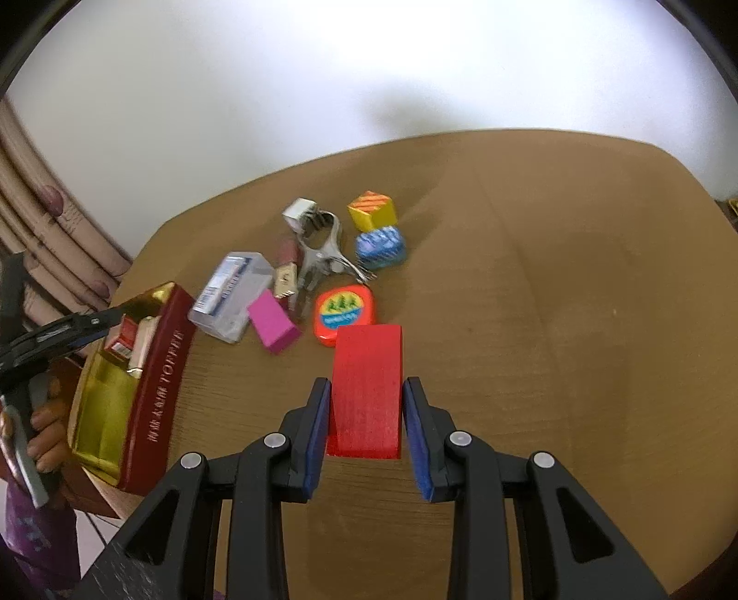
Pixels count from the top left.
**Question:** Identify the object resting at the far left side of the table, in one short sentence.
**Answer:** It is an open dark red box with a yellowish inside.

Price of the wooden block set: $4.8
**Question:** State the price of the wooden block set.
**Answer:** $4.8

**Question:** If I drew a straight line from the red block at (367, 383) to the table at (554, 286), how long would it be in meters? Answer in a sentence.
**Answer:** I get 0.162 m.

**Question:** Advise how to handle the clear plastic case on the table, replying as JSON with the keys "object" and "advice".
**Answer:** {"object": "clear plastic case", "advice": "Grip it gently by its sides so the plastic does not crack."}

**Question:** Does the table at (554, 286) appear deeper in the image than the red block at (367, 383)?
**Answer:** yes

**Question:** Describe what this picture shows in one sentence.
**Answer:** A black gripper holds a red block over a brown table with small blocks, a metal tool, a plastic case and an open box on it, while a hand holds another gripper at the left.

